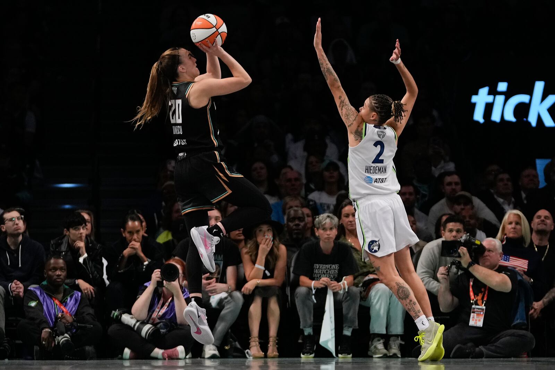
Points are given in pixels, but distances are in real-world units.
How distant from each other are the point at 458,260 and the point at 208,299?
11.0 ft

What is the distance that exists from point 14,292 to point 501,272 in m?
5.63

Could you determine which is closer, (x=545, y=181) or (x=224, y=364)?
(x=224, y=364)

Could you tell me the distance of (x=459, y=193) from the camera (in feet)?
64.6

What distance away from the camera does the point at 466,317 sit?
52.6ft

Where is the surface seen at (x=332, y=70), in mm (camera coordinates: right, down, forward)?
(496, -1042, 13372)

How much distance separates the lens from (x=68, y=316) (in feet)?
54.5

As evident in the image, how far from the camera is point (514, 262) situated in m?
17.5

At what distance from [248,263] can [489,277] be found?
3.55 metres

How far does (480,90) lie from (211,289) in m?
8.49

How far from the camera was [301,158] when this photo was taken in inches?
901

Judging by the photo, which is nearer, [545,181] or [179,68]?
[179,68]

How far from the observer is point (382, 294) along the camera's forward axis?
1729 centimetres

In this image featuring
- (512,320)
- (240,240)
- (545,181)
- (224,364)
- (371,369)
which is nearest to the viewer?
(371,369)

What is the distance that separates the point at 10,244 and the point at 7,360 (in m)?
3.12

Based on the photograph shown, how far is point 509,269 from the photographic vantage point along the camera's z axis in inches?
638

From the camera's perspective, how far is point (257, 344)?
17.1 meters

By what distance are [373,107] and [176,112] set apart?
1855 mm

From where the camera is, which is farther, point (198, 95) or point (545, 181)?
point (545, 181)

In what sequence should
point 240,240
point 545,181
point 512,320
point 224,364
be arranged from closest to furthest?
point 224,364 < point 512,320 < point 240,240 < point 545,181

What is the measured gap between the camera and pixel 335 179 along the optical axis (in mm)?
20897

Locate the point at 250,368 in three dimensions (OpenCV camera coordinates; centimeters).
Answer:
(-21, 141, 1130)

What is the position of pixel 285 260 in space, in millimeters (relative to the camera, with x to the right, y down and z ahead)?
(96, 925, 18048)
